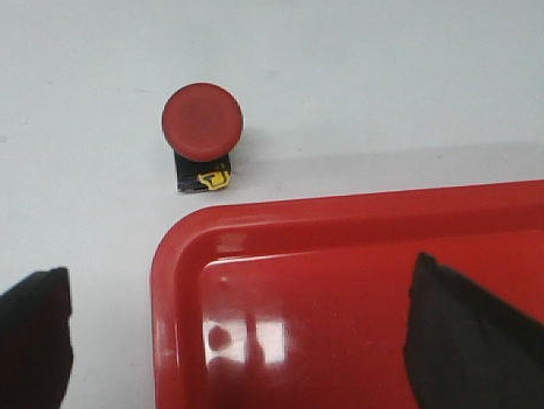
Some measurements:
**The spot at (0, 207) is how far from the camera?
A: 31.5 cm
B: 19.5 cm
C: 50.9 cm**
A: 31.5 cm

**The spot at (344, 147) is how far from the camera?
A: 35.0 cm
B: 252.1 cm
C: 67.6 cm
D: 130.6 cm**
A: 35.0 cm

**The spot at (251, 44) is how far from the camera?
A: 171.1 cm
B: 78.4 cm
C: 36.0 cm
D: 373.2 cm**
C: 36.0 cm

